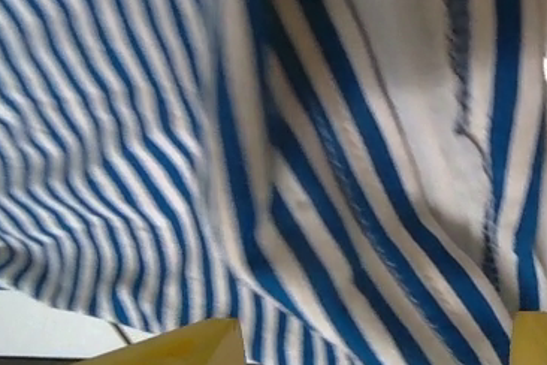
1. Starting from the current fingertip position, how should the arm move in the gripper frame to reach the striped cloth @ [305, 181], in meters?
left: 0.015m, then up: 0.004m, then forward: 0.043m
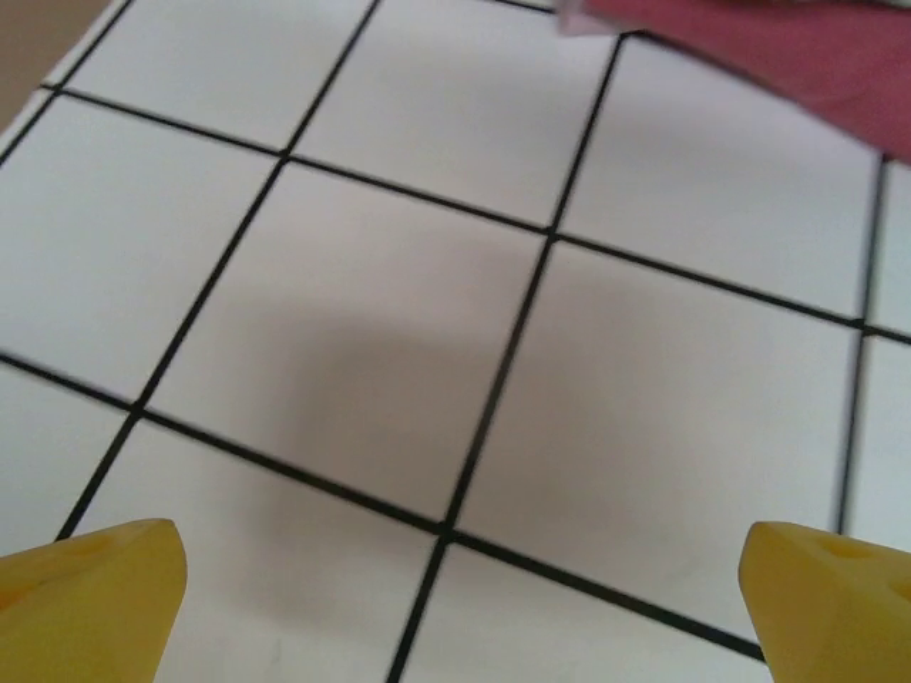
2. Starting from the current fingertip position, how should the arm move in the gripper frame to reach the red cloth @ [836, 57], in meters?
right: 0.125m, then up: 0.075m, then forward: 0.139m
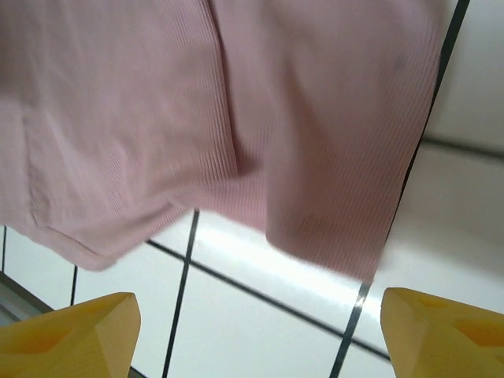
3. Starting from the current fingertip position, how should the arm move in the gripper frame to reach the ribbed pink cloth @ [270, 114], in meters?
right: 0.007m, then up: 0.037m, then forward: 0.091m
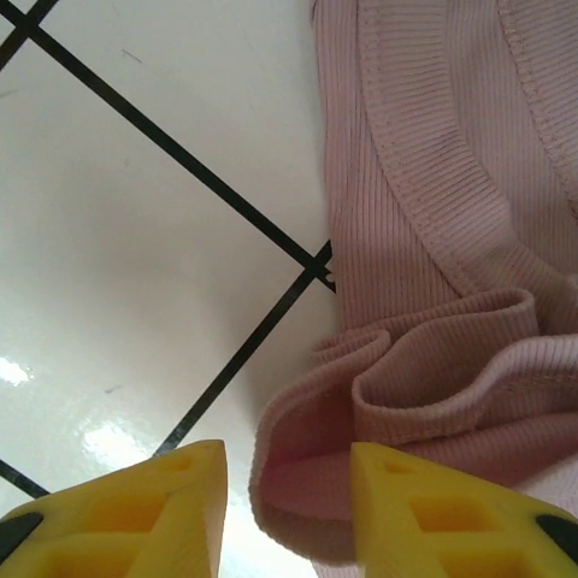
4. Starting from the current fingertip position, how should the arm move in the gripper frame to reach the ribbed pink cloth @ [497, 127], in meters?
right: 0.062m, then up: 0.054m, then forward: 0.079m
